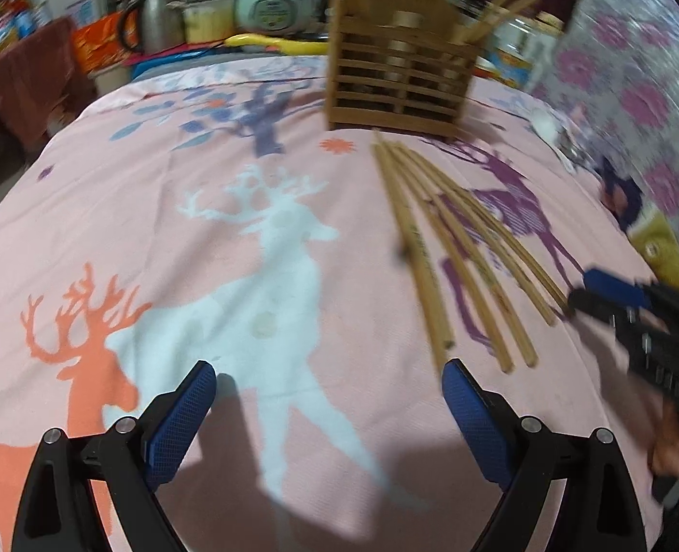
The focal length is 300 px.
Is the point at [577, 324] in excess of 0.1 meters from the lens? Yes.
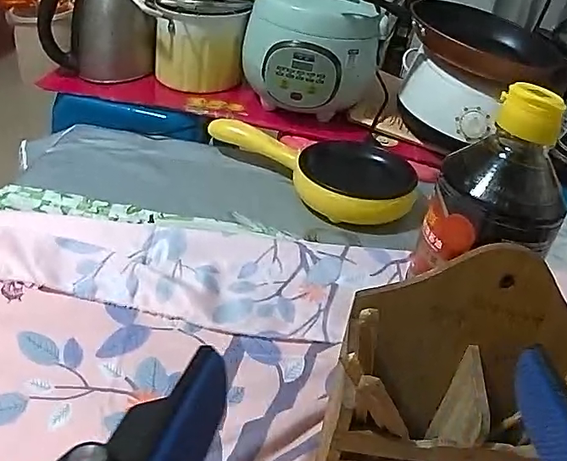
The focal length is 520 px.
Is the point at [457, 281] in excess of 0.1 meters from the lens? Yes.
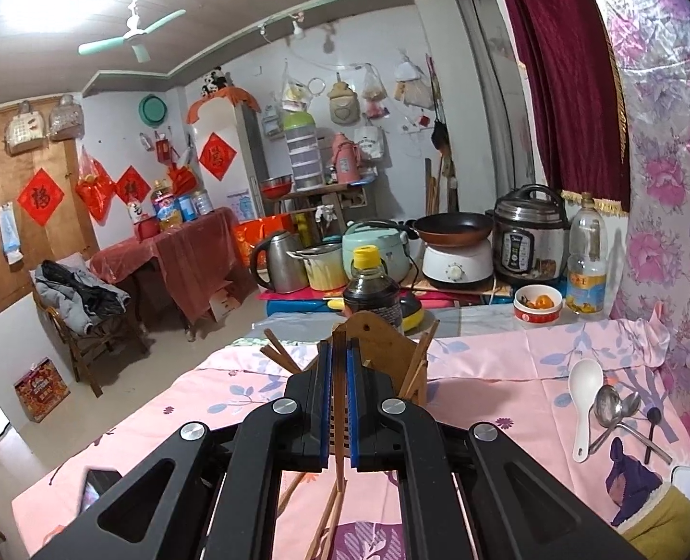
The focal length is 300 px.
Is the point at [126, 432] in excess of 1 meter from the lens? No.
